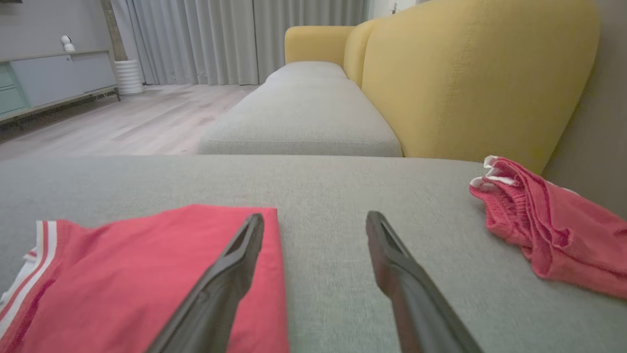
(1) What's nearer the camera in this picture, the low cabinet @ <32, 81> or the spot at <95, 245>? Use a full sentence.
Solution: Looking at the low cabinet @ <32, 81> and the spot at <95, 245>, the camera sits closer to the spot at <95, 245>.
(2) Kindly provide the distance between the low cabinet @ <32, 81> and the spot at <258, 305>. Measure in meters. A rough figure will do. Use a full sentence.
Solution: The real-world distance between the low cabinet @ <32, 81> and the spot at <258, 305> is approximately 2.72 meters.
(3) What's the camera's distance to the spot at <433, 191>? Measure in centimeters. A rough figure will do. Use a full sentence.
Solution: The camera sees the spot at <433, 191> at a depth of 35 centimeters.
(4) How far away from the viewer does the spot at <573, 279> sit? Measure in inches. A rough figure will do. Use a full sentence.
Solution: Measured from the camera, the spot at <573, 279> is 8 inches away.
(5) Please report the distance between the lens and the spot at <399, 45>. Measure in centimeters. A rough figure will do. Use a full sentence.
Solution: Seen from the camera, the spot at <399, 45> lies at a depth of 86 centimeters.
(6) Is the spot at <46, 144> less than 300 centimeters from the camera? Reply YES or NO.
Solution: YES.
